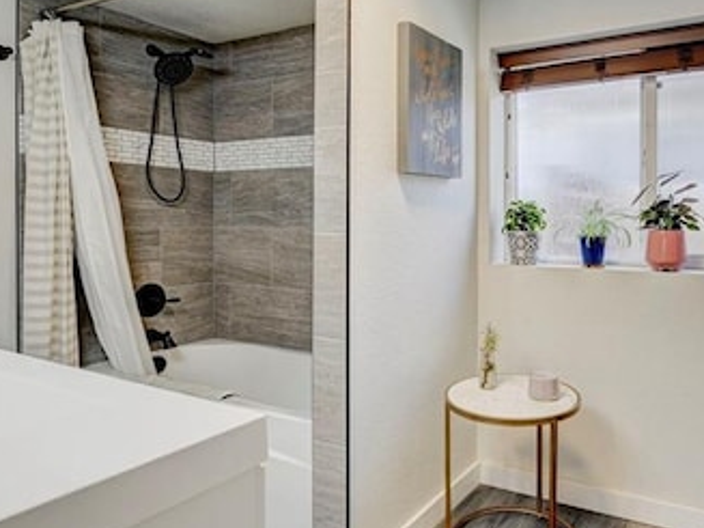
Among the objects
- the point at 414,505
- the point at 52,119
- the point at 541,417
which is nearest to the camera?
the point at 541,417

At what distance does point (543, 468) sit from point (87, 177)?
7.60 ft

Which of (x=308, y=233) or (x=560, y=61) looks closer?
(x=560, y=61)

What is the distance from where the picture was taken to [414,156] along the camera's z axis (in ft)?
6.48

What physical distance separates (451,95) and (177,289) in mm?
1931

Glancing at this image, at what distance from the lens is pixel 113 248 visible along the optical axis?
276 cm

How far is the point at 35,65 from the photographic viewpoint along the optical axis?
104 inches

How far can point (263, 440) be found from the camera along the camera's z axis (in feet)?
3.11

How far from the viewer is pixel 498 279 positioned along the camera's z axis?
246 cm

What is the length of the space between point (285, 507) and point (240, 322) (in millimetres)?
1491

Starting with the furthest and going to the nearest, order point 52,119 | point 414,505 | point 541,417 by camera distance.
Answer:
point 52,119, point 414,505, point 541,417

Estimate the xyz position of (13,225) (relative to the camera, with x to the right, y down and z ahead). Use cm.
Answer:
(-138, -18, 275)

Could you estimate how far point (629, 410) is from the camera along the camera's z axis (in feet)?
6.99

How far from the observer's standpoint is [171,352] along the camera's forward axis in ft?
10.6

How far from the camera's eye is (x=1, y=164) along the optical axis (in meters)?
2.69

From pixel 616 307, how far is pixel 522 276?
1.39 feet

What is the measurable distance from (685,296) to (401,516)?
4.32 ft

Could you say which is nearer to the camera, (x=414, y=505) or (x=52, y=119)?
(x=414, y=505)

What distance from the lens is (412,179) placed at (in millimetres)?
2058

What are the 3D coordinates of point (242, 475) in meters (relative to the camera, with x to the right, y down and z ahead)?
(-0.15, 0.31, 0.93)

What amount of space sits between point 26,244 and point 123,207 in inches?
19.7

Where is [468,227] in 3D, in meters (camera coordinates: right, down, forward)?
(0.52, -0.16, 2.42)
